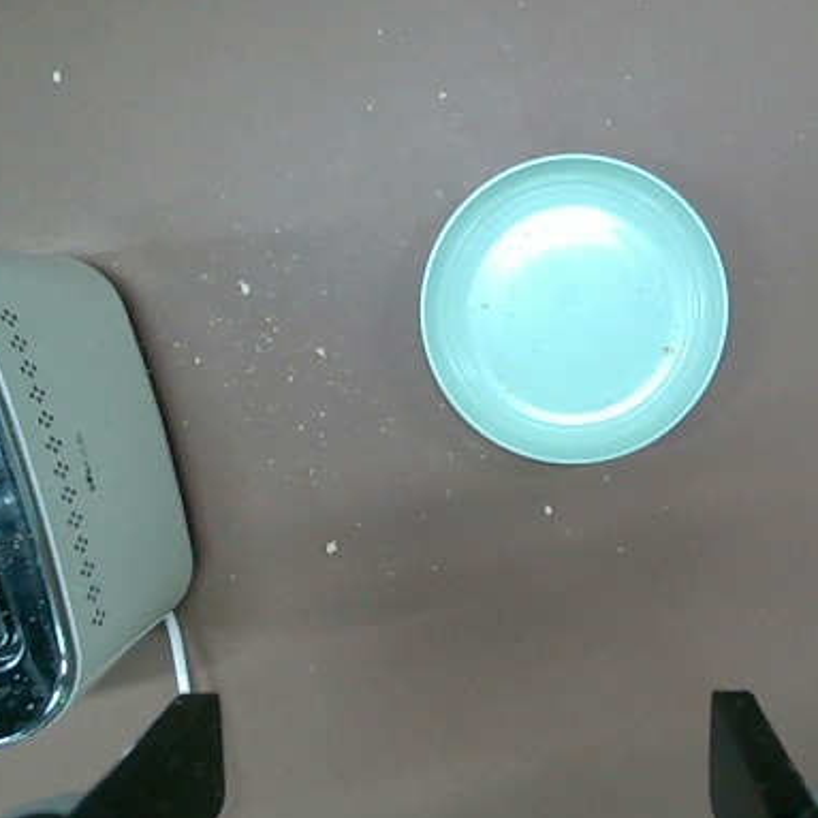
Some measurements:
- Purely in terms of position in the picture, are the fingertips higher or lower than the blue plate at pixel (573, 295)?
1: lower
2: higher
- 1
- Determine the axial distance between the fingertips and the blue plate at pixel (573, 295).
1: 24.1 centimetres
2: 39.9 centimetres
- 2
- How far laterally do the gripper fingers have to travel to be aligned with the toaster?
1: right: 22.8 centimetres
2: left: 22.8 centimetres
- 2
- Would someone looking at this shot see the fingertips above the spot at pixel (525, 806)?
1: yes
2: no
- 1
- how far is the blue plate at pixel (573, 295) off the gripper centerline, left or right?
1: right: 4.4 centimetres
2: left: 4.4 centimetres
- 1
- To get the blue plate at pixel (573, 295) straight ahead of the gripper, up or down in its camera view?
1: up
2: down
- 1
